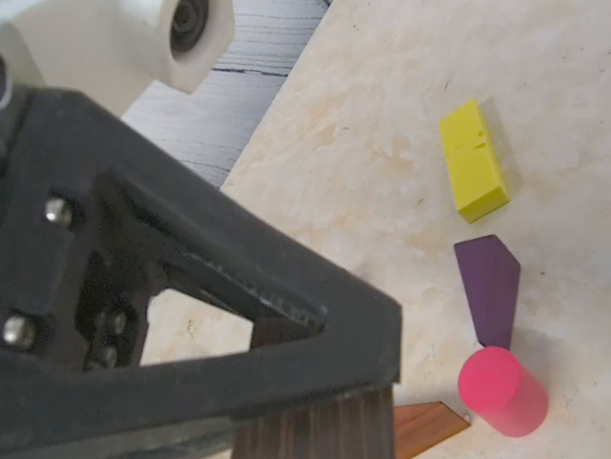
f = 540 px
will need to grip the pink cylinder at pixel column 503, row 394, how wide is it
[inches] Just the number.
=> 1.1
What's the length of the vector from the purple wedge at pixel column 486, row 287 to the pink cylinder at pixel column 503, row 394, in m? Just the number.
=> 0.056
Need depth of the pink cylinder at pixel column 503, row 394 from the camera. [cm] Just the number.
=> 23.4
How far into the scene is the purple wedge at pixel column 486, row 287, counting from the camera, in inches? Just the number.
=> 10.7
